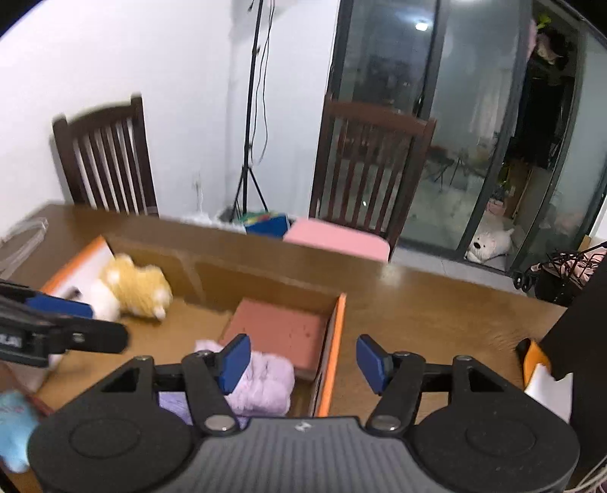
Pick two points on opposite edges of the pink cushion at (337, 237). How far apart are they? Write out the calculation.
Physical size ≈ 37.1 cm
Edges: (291, 228), (390, 249)
Apparent size = √((390 − 291)² + (249 − 228)²) = 101 px
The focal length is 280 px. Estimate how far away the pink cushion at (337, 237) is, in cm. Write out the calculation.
Depth = focal length × physical size ÷ apparent size = 280 × 37.1 ÷ 101 = 102.9 cm
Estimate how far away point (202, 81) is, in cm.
114.0
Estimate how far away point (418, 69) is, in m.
1.26
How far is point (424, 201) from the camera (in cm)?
180.9
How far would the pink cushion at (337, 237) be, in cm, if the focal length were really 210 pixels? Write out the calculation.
Depth = focal length × physical size ÷ apparent size = 210 × 37.1 ÷ 101 = 77.1 cm
